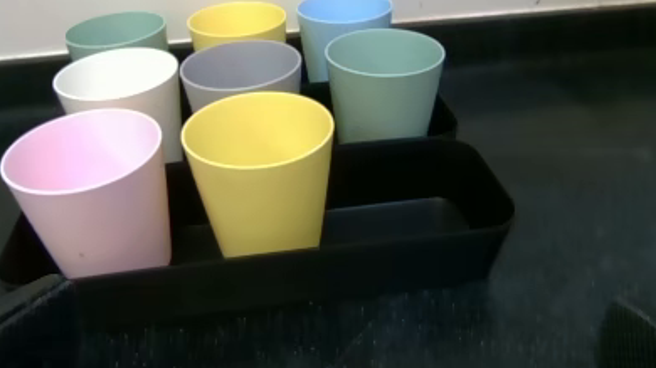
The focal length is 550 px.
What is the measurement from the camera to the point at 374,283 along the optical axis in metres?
0.287

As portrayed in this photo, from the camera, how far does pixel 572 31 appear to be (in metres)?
0.503

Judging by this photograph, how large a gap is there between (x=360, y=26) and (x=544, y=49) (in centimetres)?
22.0

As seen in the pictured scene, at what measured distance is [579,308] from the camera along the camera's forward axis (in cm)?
28.5

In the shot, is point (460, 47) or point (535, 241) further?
point (460, 47)

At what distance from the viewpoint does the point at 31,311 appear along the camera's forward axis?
8.3cm

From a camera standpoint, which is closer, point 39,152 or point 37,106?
point 39,152

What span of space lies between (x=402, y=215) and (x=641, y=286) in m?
0.134

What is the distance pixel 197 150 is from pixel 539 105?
1.000 ft

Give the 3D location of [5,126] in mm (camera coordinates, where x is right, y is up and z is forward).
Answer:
(-274, 49, 450)

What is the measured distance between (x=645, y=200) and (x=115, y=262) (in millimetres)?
318

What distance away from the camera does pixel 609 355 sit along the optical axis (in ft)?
0.321

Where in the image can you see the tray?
[431,227]

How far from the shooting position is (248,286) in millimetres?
274

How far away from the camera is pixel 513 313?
283 millimetres

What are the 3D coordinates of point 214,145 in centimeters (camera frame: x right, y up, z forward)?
(-6.0, 2.1, 28.5)

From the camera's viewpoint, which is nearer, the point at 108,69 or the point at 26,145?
the point at 26,145

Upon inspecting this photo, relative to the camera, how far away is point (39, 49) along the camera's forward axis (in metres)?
0.454
